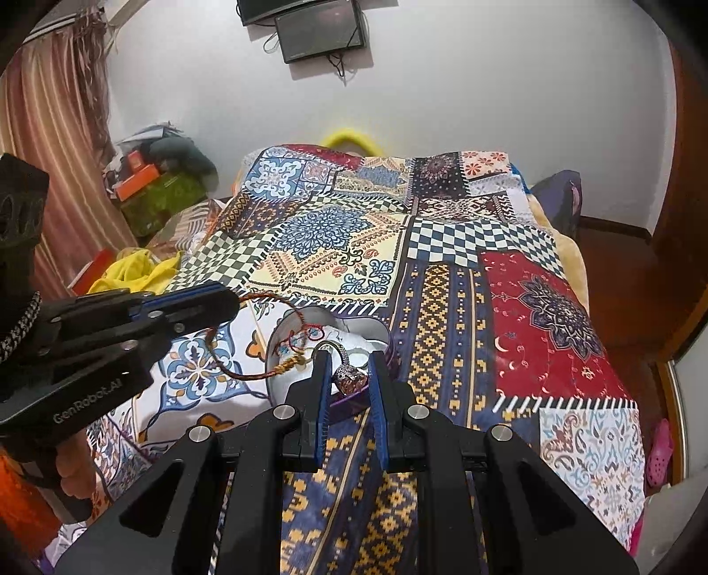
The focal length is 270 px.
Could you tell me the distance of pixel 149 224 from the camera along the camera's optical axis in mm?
1361

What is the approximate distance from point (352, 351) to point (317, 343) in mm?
33

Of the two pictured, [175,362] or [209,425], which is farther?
[175,362]

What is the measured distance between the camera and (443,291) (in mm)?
248

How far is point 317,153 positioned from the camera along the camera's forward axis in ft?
2.22

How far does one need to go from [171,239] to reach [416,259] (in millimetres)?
1072

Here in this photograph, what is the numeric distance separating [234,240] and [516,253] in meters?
0.49

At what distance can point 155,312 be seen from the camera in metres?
0.10

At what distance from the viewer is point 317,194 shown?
0.57 metres

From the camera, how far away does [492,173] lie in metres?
0.52

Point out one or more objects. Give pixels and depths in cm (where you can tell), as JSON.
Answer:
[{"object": "dark wall-mounted screen", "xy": [320, 33]}, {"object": "striped curtain", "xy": [49, 132]}, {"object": "heart-shaped tin", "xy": [379, 329], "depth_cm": 20.1}, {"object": "stone-set ring", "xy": [349, 378]}, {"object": "red cord bracelet", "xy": [230, 367]}, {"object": "bed", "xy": [552, 247], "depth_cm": 33.9}]

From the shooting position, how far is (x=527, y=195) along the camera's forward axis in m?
0.49

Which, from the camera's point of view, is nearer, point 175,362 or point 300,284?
point 175,362

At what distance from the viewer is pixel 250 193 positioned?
1.888 ft

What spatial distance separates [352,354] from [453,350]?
0.263 ft

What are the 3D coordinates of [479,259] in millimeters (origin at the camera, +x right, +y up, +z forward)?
(158, 39, 294)

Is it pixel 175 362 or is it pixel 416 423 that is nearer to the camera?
pixel 416 423

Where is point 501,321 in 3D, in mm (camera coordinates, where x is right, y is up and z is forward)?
(133, -25, 206)
